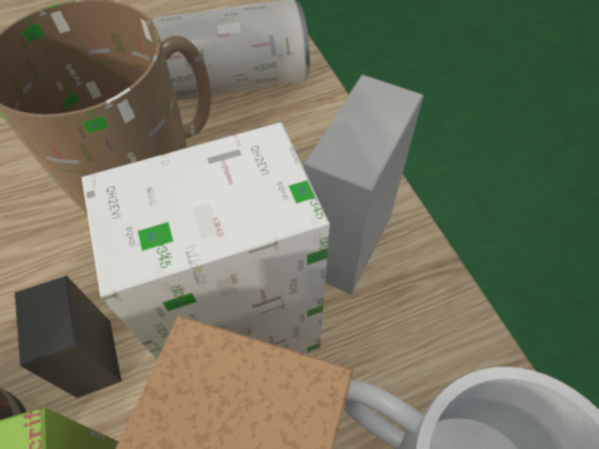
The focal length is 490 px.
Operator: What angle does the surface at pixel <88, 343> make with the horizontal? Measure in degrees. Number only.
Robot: 90
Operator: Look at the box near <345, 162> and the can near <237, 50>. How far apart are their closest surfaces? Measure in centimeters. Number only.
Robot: 11.2
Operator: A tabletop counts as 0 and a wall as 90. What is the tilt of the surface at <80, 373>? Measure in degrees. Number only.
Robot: 90
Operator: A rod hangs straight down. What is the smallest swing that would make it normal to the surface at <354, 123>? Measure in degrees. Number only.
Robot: 0
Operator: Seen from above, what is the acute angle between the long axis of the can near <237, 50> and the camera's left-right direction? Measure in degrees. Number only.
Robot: 11
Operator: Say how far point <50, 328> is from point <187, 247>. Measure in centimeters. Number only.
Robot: 11.7
